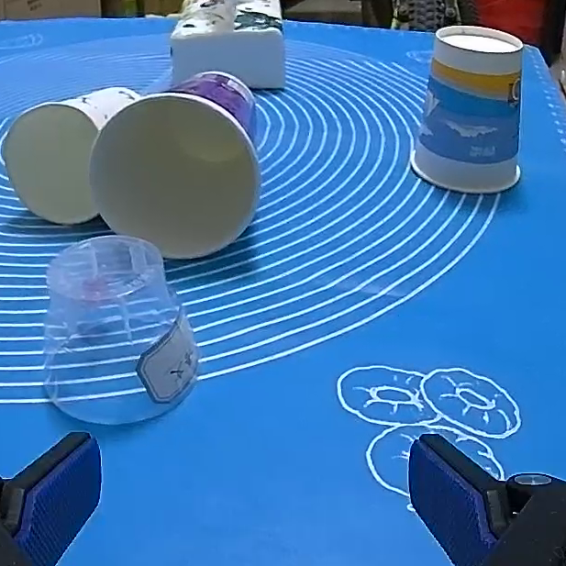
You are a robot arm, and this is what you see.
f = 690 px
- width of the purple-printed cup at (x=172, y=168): 7.9 cm
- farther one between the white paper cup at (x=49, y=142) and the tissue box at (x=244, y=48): The tissue box
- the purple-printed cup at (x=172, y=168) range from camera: 31.0 cm
